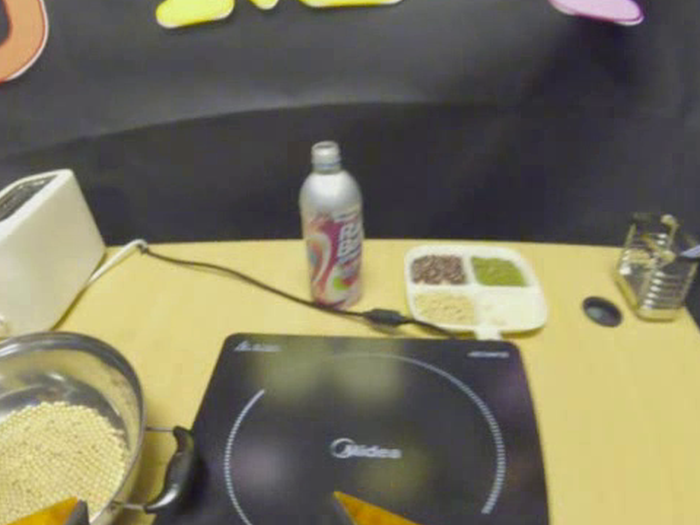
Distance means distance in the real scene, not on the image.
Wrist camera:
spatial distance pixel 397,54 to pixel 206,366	529 millimeters.
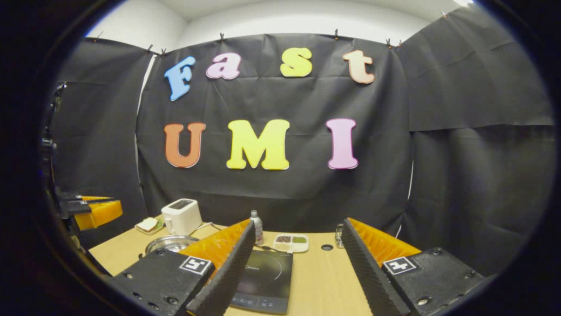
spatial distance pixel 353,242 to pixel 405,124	1018 millimeters.
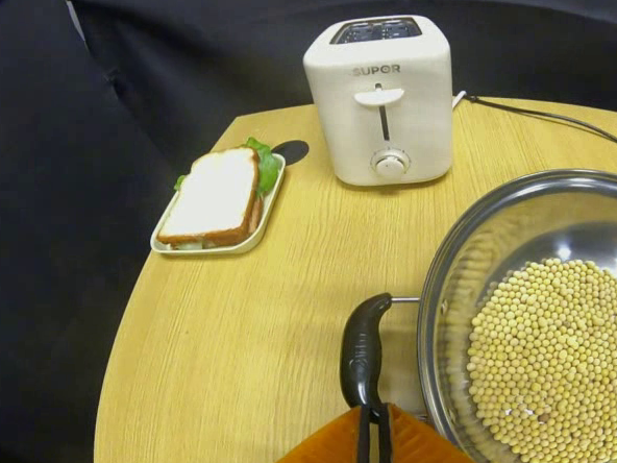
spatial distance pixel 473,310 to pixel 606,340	107 millimeters.
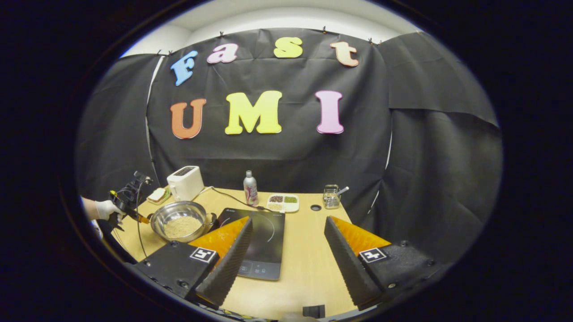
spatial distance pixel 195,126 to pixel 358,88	1111 millimeters.
